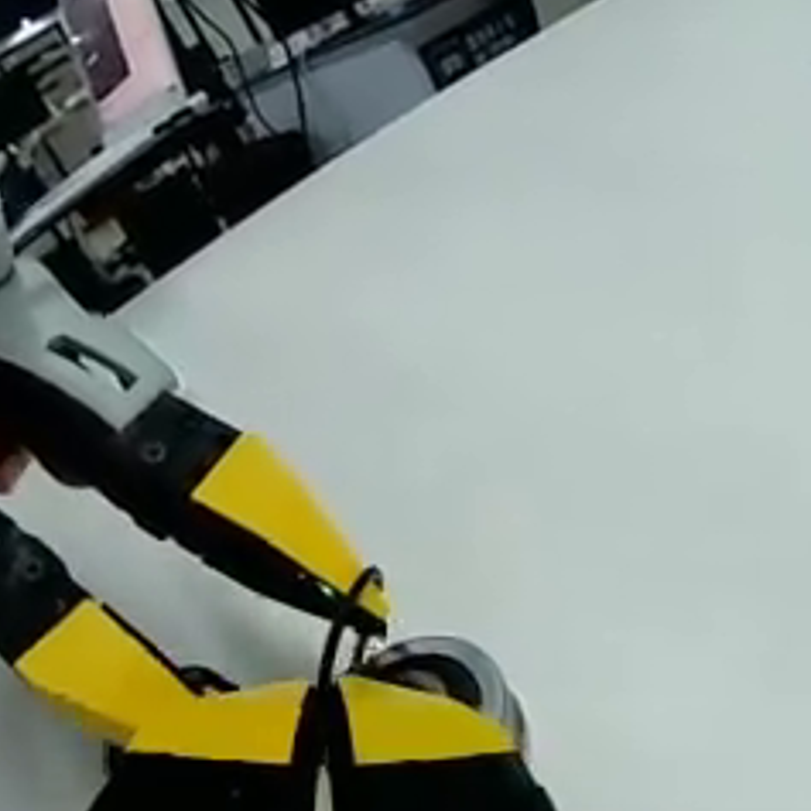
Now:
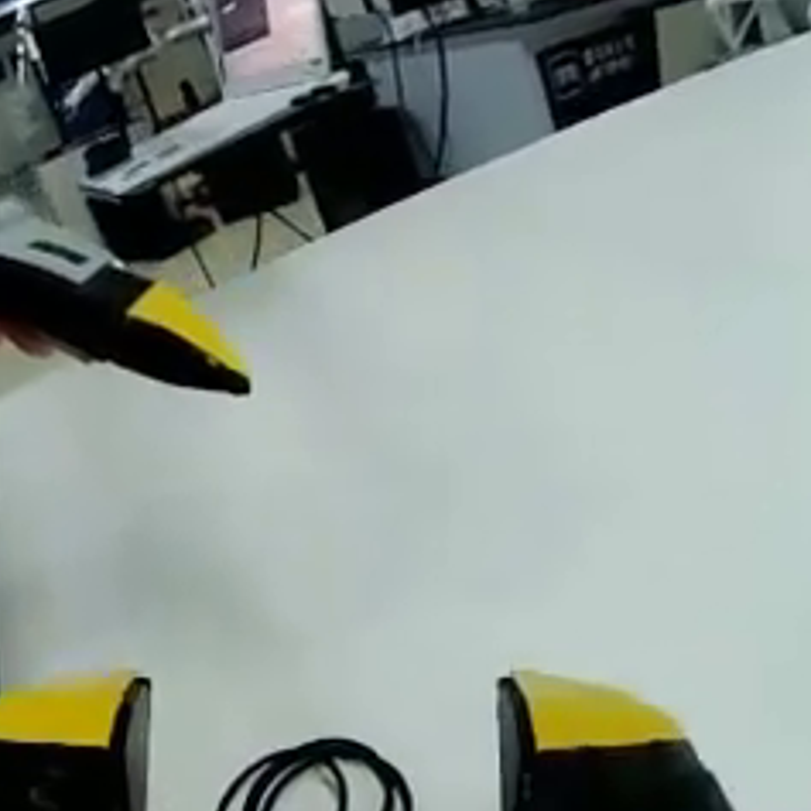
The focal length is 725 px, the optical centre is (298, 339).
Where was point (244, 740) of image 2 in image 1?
hidden
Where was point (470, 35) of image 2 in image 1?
[351, 45]
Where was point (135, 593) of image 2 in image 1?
hidden
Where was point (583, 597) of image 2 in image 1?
[416, 490]
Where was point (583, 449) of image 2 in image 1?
[419, 364]
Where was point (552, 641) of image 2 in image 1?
[386, 536]
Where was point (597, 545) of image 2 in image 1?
[429, 443]
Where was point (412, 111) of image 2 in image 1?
[311, 131]
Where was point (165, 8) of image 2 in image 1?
[63, 78]
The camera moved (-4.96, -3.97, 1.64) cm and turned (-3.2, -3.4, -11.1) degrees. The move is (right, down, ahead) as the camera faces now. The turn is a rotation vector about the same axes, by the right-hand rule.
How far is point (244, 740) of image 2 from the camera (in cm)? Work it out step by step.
Match in image 1: hidden, so can't triangulate
Estimated depth ≈ 20.6 cm
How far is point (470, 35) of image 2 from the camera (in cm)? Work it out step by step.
Match in image 1: (351, 45)
Lens distortion: too large to triangulate
Estimated depth ≈ 206.9 cm
